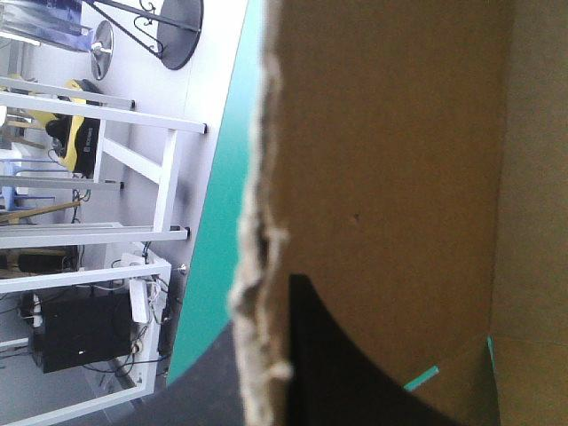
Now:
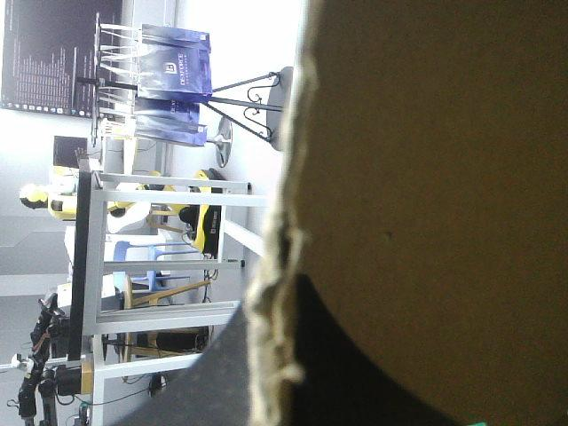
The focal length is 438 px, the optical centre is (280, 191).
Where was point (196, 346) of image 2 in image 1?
[63, 268]
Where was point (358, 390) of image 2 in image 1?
on the gripper
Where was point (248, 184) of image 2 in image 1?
[132, 101]
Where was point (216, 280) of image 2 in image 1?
[87, 202]
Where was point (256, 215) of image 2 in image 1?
[140, 133]
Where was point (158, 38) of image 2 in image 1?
out of view
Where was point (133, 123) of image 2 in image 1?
[2, 13]
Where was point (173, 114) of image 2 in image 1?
[50, 9]
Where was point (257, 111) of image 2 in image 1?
[150, 22]
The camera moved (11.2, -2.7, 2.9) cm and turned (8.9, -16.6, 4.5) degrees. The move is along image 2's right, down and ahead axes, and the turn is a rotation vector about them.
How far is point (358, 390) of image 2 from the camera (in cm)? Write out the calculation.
Match in image 1: it moves with the camera, so can't triangulate
Estimated depth ≈ 6.7 cm
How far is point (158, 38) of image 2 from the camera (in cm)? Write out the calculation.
Match in image 1: out of view, so can't triangulate
Estimated depth ≈ 250.0 cm
